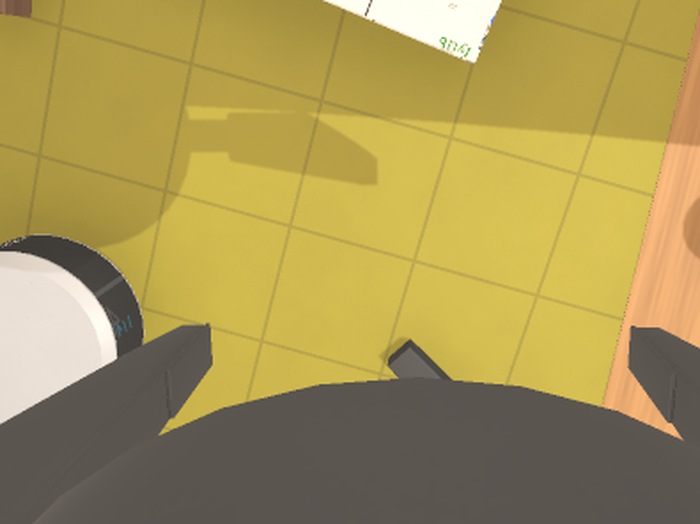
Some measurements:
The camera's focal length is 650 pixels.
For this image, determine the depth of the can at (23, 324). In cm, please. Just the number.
28.3
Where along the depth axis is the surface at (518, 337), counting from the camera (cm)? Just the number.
29.5
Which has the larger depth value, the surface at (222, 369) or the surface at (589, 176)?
surface at (222, 369)
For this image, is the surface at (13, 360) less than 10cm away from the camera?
No.
